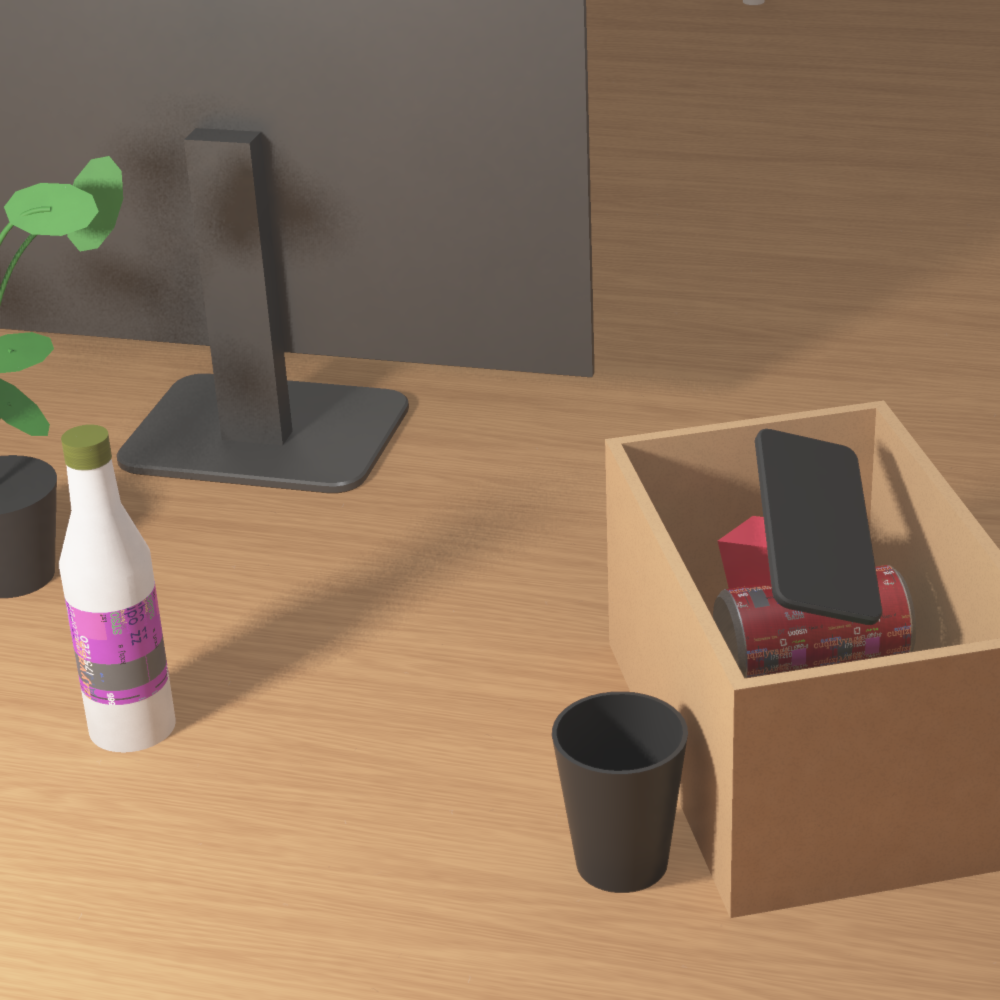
the cup @ [620, 803] distance from lens	4 feet
d(the phone @ [817, 528], point [141, 325])	2 feet
depth at the phone @ [817, 528]	4 feet
3D dist the monitor @ [304, 207] to point [605, 100]	3 feet
the bottle @ [112, 605] z distance from camera	5 feet
the monitor @ [304, 207] z distance from camera	6 feet
point [141, 325] distance to camera	6 feet
nearest to cam (point [605, 100]|point [698, 414])	Point [698, 414]
